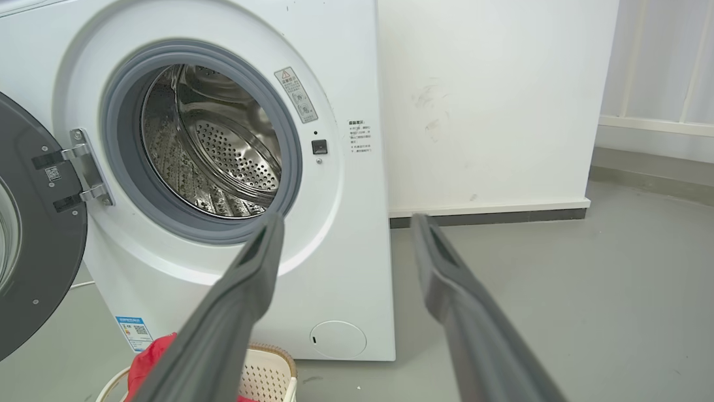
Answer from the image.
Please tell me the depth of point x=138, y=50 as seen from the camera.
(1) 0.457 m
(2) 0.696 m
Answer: 1
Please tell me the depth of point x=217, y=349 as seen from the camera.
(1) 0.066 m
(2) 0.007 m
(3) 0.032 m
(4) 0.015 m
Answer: 1
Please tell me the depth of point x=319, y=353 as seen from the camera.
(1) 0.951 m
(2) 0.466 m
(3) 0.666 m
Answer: 3
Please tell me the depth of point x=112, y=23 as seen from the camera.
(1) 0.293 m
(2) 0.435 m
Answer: 2
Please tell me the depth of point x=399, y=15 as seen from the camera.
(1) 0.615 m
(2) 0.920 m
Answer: 2
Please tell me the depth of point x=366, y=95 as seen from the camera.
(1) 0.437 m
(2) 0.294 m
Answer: 1
